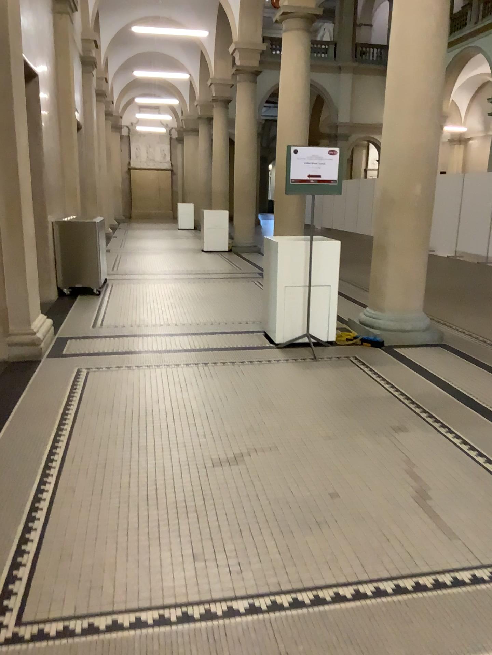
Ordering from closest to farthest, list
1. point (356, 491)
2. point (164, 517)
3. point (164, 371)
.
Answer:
point (164, 517) < point (356, 491) < point (164, 371)

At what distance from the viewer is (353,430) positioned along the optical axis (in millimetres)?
3396

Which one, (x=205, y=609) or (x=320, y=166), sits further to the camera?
(x=320, y=166)

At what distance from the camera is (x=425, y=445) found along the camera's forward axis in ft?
10.5

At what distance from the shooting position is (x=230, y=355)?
4902 mm

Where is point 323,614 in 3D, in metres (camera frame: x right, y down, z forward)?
(0.27, 1.01, 1.92)

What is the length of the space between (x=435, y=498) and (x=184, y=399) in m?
1.84

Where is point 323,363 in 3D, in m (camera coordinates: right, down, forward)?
(0.66, 0.33, 4.75)

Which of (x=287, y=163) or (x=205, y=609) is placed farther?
(x=287, y=163)

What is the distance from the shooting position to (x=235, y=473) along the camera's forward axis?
2.85 meters

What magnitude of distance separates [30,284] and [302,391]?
2515mm

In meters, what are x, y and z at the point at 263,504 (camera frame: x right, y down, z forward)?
(0.08, 0.84, 2.58)

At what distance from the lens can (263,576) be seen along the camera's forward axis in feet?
6.90

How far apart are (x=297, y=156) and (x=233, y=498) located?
123 inches

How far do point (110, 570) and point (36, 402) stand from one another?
196 centimetres

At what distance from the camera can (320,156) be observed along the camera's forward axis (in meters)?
4.70

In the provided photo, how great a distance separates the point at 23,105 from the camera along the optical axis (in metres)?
4.50

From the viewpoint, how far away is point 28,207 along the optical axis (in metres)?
4.58

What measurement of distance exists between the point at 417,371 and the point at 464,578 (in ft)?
8.48

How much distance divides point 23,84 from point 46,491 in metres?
3.47

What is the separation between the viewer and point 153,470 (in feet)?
9.35

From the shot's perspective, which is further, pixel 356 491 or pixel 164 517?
pixel 356 491

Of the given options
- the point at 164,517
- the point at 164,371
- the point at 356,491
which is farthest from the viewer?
the point at 164,371
